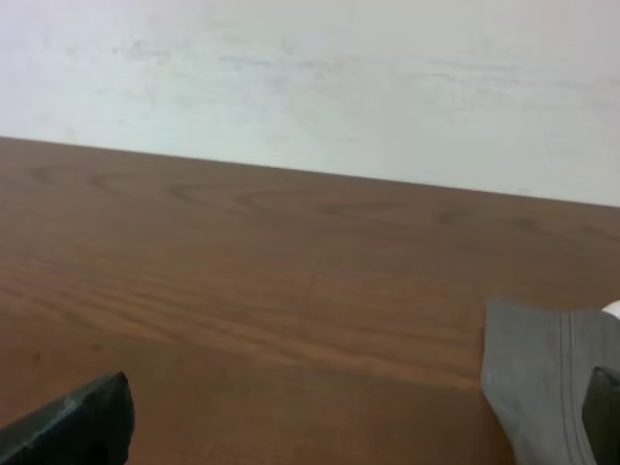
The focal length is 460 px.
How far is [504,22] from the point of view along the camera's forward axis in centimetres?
48.1

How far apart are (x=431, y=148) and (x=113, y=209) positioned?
380 mm

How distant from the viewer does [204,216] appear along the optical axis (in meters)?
0.520

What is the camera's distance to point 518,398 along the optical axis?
29.6 centimetres

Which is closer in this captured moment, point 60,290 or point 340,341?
point 340,341

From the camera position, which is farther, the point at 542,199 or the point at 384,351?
the point at 542,199

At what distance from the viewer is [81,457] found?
3.37 inches

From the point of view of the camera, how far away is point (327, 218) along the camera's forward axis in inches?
20.42

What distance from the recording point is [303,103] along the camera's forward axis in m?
0.586

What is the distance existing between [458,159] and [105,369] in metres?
0.441

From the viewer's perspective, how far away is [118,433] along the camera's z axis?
0.095m

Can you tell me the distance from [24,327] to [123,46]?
40.1cm

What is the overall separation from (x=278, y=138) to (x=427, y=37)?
225mm

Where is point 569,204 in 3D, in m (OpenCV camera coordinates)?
(0.323, -0.036, 0.545)

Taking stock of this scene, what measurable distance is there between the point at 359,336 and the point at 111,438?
27.4 centimetres

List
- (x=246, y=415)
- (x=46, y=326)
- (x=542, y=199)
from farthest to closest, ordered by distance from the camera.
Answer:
(x=542, y=199) → (x=46, y=326) → (x=246, y=415)

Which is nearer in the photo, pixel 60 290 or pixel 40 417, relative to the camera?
pixel 40 417

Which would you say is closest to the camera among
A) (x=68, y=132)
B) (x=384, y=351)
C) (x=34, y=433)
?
(x=34, y=433)

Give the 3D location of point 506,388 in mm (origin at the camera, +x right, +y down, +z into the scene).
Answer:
(135, 108, 303)

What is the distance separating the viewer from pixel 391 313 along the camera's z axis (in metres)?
0.375

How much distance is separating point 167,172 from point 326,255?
0.286 m

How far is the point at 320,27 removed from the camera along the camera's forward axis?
21.21 inches

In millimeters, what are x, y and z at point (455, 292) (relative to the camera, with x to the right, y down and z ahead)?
(130, 53, 398)
